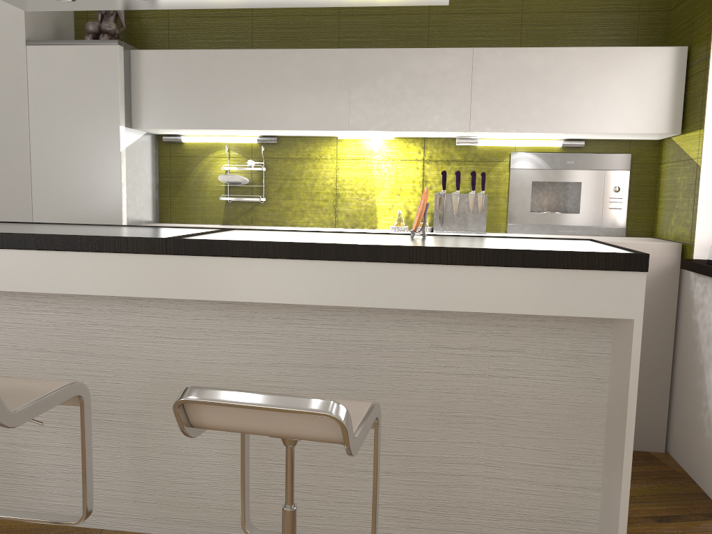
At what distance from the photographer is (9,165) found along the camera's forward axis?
3.45 metres

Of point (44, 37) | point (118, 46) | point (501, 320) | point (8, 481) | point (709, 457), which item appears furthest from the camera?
point (44, 37)

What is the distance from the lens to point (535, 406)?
2.09 meters

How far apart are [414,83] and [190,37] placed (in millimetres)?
1443

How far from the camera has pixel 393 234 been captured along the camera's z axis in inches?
98.5

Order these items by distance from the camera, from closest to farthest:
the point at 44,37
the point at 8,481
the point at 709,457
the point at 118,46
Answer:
1. the point at 8,481
2. the point at 709,457
3. the point at 118,46
4. the point at 44,37

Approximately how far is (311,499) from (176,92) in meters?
2.33

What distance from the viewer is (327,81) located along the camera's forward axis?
3317mm

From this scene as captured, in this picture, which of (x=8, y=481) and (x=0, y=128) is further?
(x=0, y=128)

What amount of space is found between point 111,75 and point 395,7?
163 cm

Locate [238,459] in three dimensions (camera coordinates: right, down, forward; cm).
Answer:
(-43, 70, 225)

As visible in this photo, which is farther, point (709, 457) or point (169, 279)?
point (709, 457)

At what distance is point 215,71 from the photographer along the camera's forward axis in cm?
339

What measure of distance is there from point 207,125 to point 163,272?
1662 mm

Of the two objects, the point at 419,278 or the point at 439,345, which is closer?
the point at 419,278

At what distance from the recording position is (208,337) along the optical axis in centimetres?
221

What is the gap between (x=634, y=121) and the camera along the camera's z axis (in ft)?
10.3

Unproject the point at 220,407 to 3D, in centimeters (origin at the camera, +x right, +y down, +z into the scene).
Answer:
(-30, 31, 137)

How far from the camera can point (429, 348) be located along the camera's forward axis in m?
2.11

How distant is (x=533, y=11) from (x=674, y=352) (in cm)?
200

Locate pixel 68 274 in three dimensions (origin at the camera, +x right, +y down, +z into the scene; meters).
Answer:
(-0.95, 0.02, 2.03)

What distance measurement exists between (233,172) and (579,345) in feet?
7.98

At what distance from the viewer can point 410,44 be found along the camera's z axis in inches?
140
